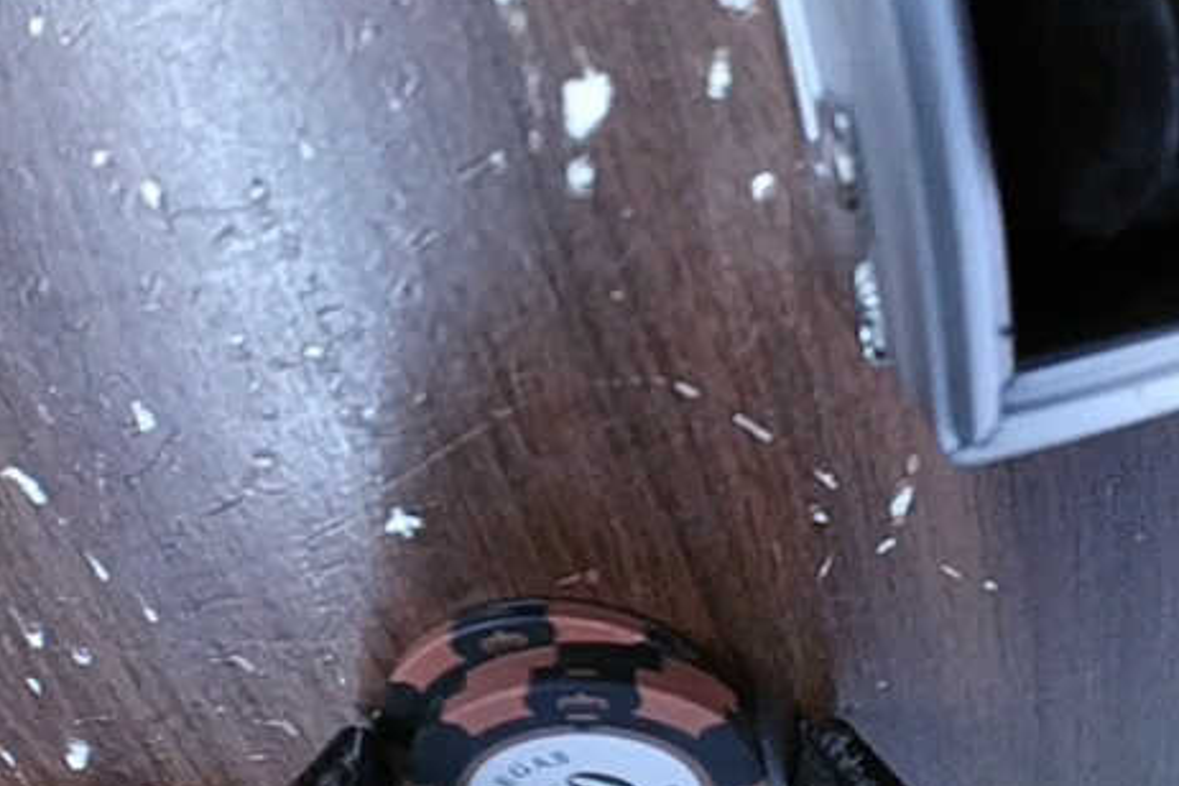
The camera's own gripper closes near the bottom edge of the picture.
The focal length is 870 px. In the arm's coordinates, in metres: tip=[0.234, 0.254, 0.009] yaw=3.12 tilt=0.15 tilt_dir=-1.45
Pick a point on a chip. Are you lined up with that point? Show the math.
Chip: at (588, 771)
Going straight down, the gripper lands at: (595, 769)
Offset right in the image: about 0.000 m
Offset up in the image: about 0.009 m
Image right, in the arm's axes = (cos(yaw), sin(yaw)) = (cos(3.12), sin(3.12)) = (-1.000, 0.022)
Image up, in the arm's axes = (-sin(yaw), cos(yaw)) = (-0.022, -1.000)
Move = offset right * image right + offset up * image up = 0.000 * (-1.000, 0.022) + 0.009 * (-0.022, -1.000) = (0.000, -0.009) m
New position = tip + move = (0.234, 0.254) + (0.000, -0.009) = (0.234, 0.245) m
Length of the move = sqrt(0.000^2 + (-0.009)^2) = 0.009 m
Lined up (within 0.02 m)? 0.009 < 0.02, so yes
